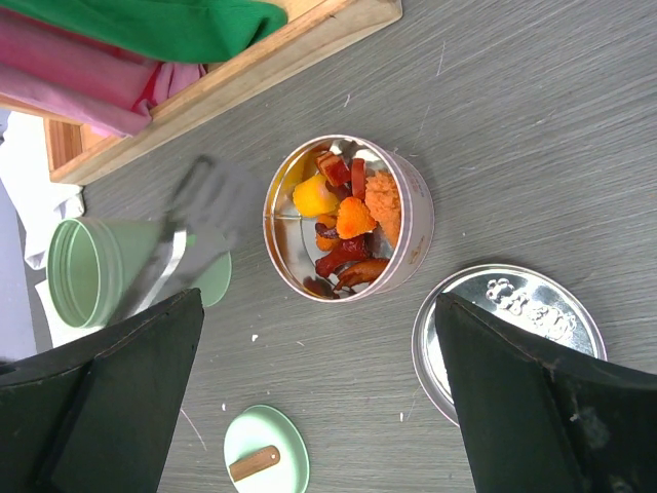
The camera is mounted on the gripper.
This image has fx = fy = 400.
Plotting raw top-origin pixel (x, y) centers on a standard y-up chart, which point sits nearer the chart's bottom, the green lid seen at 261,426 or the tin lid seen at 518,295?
the tin lid
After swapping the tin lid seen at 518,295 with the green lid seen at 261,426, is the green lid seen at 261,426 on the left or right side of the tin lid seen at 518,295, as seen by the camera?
right
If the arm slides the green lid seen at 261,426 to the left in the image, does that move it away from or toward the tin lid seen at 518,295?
away from
